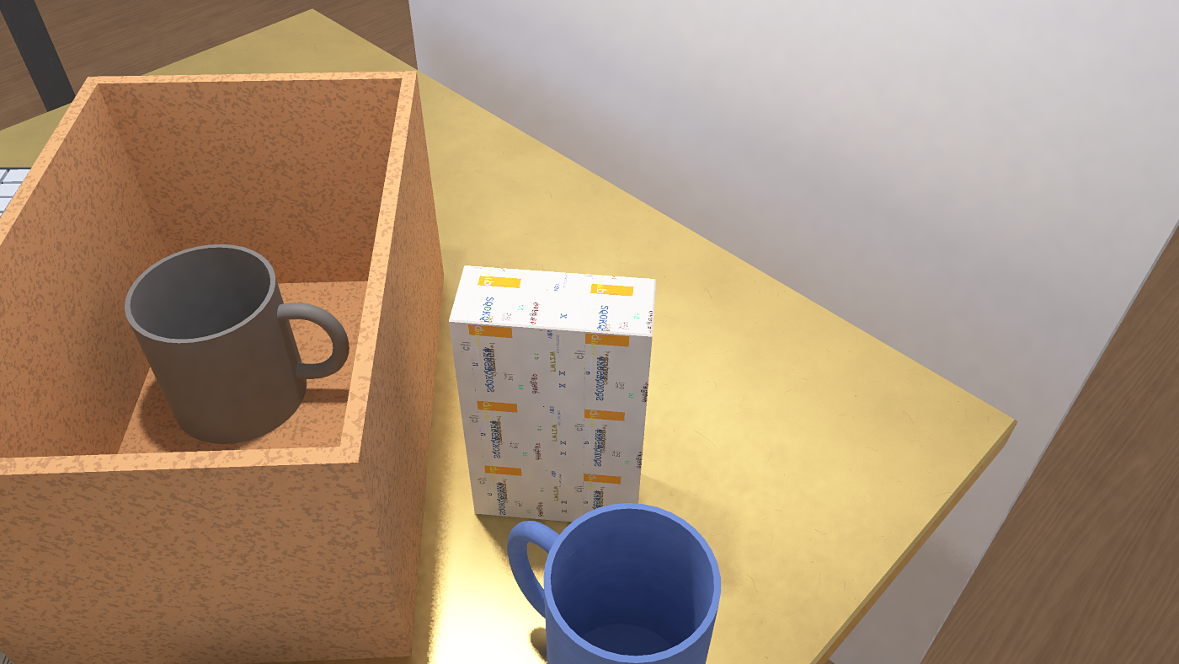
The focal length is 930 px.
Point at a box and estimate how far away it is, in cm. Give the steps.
Position in the image: (552, 388)
Endpoints: (458, 389), (646, 402)
Size in pixels = √((646 − 458)² + (402 − 389)²) = 188 px
True size ≈ 9.5 cm
Depth = focal length × true size / size in pixels = 930 × 9.5 / 188 = 47.0 cm
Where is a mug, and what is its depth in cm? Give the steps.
Position in the image: (234, 362)
Endpoints: (196, 247), (284, 422)
Size in pixels = √((284 − 196)² + (422 − 247)²) = 196 px
True size ≈ 12.1 cm
Depth = focal length × true size / size in pixels = 930 × 12.1 / 196 = 57.4 cm
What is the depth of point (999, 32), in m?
0.621
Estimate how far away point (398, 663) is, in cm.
49.0
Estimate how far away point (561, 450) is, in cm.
50.2
